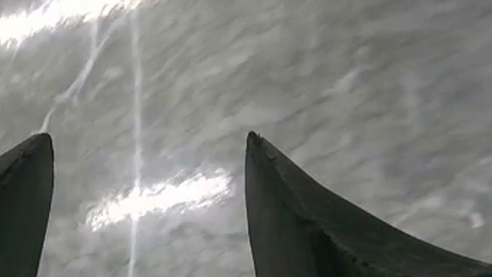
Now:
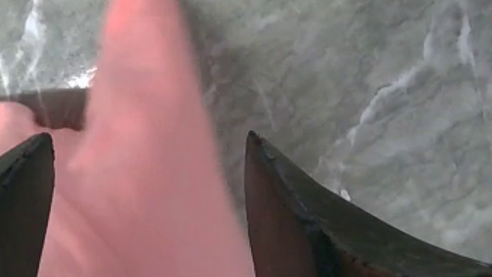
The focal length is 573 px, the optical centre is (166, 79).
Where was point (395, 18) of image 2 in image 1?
out of view
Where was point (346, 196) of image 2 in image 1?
[477, 220]
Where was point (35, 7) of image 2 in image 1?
out of view
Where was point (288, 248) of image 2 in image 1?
on the gripper
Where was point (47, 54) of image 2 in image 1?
out of view
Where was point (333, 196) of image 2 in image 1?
on the gripper
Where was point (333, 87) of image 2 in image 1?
out of view
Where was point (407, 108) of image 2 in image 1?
out of view
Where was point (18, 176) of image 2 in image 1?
on the gripper
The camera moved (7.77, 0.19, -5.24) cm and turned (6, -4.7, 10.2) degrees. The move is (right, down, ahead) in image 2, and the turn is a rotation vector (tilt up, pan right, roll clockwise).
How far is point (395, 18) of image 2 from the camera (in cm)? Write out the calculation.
In image 1: out of view, so can't triangulate
Depth ~ 26.3 cm
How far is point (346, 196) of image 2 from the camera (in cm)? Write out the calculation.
In image 1: (477, 220)
Lens distortion: small
Without the rotation = (477, 220) rotated by (-6, 4.7, -10.2) degrees = (578, 227)
Disparity in x = 578 - 346 = 232 px
Pixels from centre = 578 - 166 = 412 px
Depth = (focal length * move right - pixels from centre * move ahead) / disparity = (573 * 7.77 - 412 * (-5.24)) / 232 = (4452.21 - (-2158.88)) / 232 = 6611.09 / 232 = 28.5 cm
